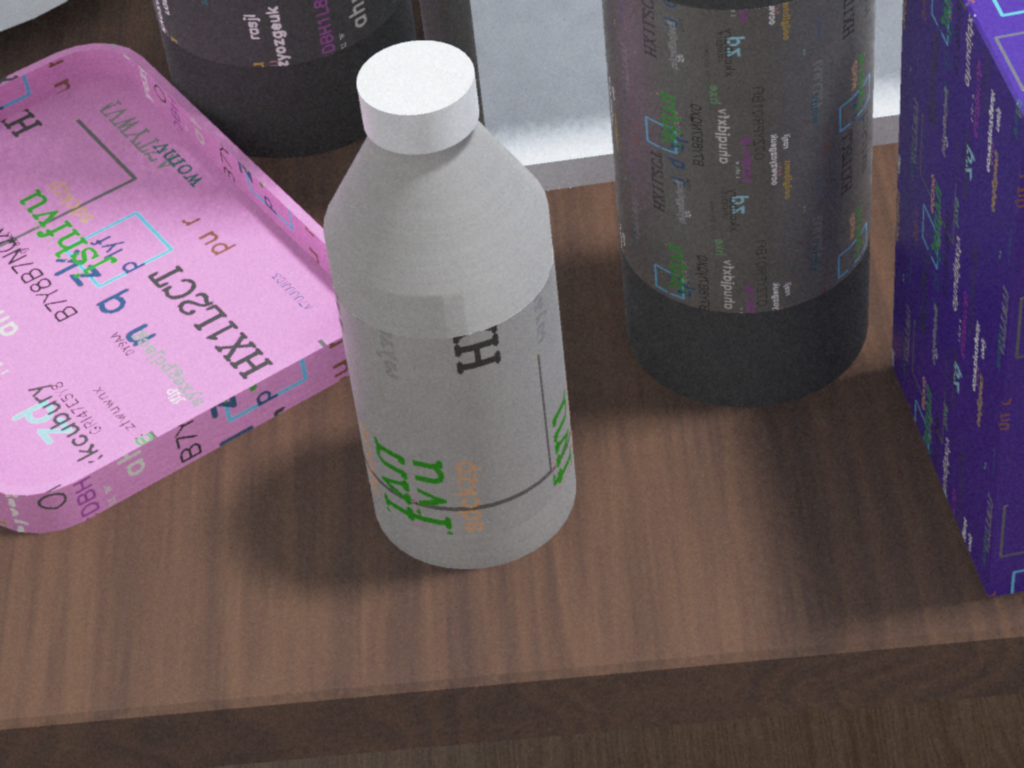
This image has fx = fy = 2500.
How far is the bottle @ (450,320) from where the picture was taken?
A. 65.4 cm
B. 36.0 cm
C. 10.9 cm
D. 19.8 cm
A

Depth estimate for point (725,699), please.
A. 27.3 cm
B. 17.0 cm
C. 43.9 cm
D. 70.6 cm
D

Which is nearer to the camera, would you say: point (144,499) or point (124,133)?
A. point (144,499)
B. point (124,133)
A

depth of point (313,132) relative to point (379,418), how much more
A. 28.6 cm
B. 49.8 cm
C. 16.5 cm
C

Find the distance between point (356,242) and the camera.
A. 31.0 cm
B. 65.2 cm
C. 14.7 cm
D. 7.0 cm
B

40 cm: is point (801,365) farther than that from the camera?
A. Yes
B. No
A

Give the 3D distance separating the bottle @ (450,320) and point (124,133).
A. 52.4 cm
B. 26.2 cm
B

